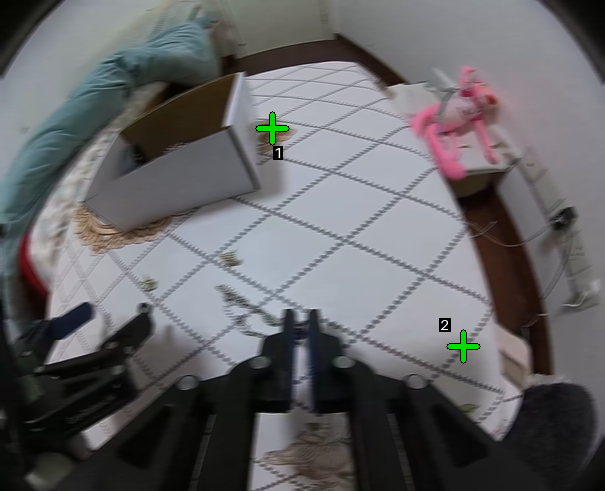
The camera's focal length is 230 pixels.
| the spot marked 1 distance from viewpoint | 235 millimeters |
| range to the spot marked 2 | 121 millimeters |
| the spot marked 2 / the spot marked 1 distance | 276 millimeters |
